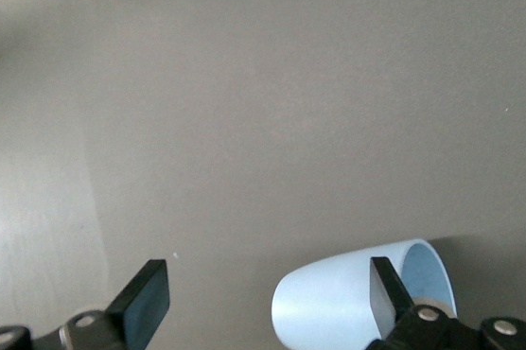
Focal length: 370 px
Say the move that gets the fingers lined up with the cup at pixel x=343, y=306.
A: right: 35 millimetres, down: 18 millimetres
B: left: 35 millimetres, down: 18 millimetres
A
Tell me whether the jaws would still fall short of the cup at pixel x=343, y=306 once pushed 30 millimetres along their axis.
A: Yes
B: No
B
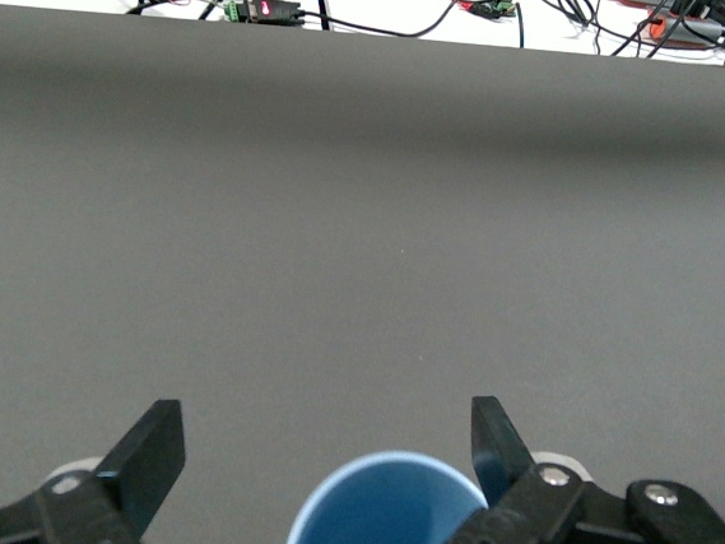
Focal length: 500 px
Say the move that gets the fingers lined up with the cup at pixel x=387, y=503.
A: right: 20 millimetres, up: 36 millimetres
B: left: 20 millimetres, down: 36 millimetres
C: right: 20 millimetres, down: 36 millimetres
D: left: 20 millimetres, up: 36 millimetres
C
